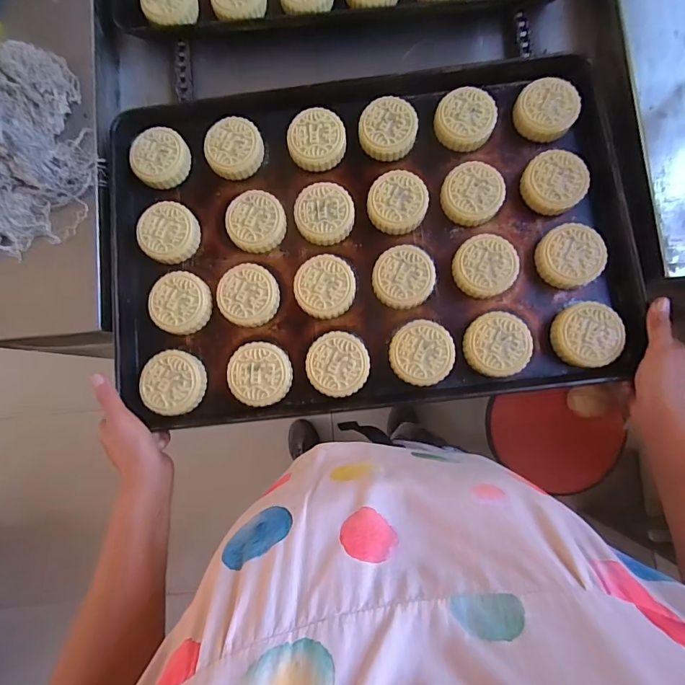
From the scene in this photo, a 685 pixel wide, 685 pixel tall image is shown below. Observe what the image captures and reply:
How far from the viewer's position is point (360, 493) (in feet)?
0.93

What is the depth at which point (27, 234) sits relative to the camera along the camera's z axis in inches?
19.38

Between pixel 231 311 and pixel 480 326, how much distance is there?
0.928 ft

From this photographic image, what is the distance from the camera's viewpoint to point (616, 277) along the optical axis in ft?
1.54

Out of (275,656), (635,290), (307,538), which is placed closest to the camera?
(275,656)

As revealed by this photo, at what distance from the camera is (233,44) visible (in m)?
0.58

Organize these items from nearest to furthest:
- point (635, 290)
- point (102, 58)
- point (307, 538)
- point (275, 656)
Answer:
1. point (275, 656)
2. point (307, 538)
3. point (635, 290)
4. point (102, 58)

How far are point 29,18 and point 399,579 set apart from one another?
2.673 ft

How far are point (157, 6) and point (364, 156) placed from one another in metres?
0.33

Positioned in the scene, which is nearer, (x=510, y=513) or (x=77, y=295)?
(x=510, y=513)

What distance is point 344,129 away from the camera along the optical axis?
0.50 meters

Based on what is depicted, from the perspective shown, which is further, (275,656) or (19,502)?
(19,502)

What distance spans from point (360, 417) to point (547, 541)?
3.685 feet

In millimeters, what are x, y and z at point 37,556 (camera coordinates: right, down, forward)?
(-1104, 773, 1485)

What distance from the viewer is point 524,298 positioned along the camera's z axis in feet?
1.59

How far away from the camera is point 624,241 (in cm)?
46.2

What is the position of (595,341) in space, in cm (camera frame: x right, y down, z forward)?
(27.5, -0.1, 44.6)

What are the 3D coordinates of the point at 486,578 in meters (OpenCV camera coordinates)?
(0.077, 0.127, 0.220)

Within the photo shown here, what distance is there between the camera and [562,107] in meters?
0.48

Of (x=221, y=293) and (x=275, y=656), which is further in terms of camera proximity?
(x=221, y=293)

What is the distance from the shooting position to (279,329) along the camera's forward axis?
0.49 m

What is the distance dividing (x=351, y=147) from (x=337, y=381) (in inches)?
11.71

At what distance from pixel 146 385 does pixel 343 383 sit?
0.22 meters
